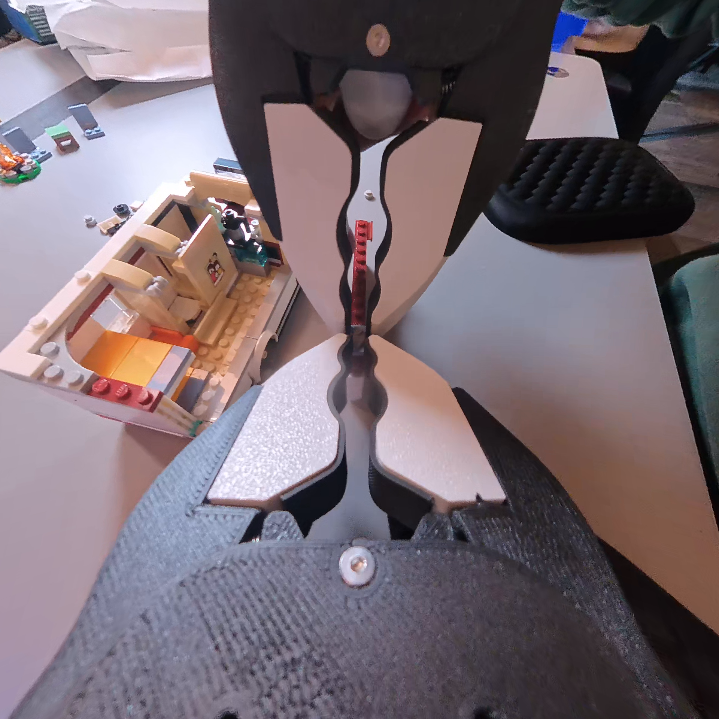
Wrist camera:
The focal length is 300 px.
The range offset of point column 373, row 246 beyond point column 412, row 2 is 16.7 centimetres.
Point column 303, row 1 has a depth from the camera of 7.3 centimetres.
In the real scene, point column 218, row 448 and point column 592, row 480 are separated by 18.4 centimetres, point to point.
